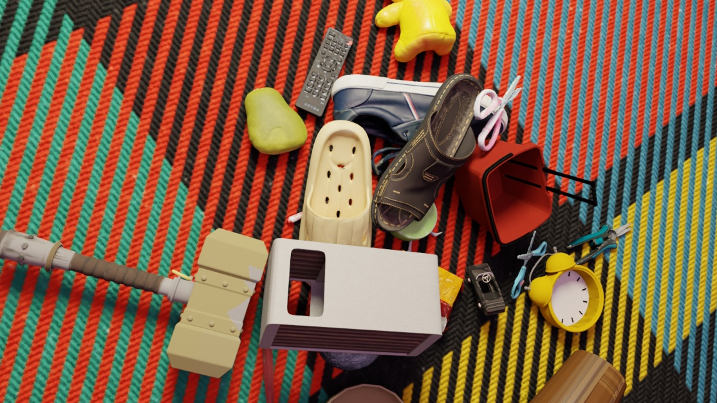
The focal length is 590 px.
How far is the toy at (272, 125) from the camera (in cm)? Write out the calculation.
Edges: (272, 88), (272, 154)
Physical size across the view ≈ 10.2 cm
Size in the image = 154 - 88 = 66 px
Depth = focal length × physical size / size in the image = 590 × 10.2 / 66 = 91.2 cm
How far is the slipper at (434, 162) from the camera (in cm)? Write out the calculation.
Edges: (480, 82), (383, 230)
Physical size across the view ≈ 26.3 cm
Size in the image = √((480 - 383)² + (230 - 82)²) = 177 px
Depth = focal length × physical size / size in the image = 590 × 26.3 / 177 = 87.7 cm
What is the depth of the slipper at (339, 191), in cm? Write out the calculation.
Edges: (346, 120), (334, 244)
Physical size across the view ≈ 18.5 cm
Size in the image = √((346 - 334)² + (244 - 120)²) = 125 px
Depth = focal length × physical size / size in the image = 590 × 18.5 / 125 = 87.3 cm
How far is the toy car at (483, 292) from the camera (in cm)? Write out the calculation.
Edges: (475, 264), (496, 314)
Physical size across the view ≈ 8.9 cm
Size in the image = √((496 - 475)² + (314 - 264)²) = 54 px
Depth = focal length × physical size / size in the image = 590 × 8.9 / 54 = 97.2 cm
